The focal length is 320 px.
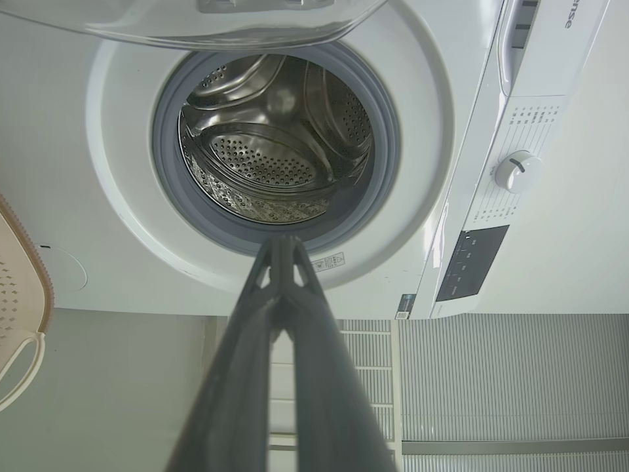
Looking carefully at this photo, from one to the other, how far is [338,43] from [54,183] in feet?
1.47

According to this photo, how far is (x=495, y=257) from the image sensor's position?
57.2 centimetres

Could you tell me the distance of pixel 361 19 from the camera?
356 mm

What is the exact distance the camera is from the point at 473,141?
42.9cm

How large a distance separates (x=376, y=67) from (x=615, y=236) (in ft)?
1.75

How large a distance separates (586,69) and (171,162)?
0.56 meters

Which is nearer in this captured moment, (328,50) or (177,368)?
(328,50)

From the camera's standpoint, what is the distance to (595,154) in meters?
0.48

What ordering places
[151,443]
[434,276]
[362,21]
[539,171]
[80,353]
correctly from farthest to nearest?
[151,443] > [80,353] > [434,276] > [539,171] > [362,21]

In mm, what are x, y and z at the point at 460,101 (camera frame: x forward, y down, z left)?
(398, -165, -177)

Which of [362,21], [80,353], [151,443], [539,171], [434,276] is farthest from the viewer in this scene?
[151,443]

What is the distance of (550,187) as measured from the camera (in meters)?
0.51

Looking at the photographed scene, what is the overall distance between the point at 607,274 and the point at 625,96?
0.37m

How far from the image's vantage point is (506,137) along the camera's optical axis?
434 millimetres

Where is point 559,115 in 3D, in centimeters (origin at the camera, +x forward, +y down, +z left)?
(43.1, -15.9, -32.1)

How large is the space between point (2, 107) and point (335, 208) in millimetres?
487

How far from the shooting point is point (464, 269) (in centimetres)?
56.7

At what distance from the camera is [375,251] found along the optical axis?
0.53m

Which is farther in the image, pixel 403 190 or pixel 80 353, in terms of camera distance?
pixel 80 353

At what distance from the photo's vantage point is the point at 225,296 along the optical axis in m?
0.57

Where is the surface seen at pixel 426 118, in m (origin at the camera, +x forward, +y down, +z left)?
(0.418, -0.151, -0.143)

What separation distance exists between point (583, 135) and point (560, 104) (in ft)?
0.24

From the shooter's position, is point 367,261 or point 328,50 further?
point 367,261
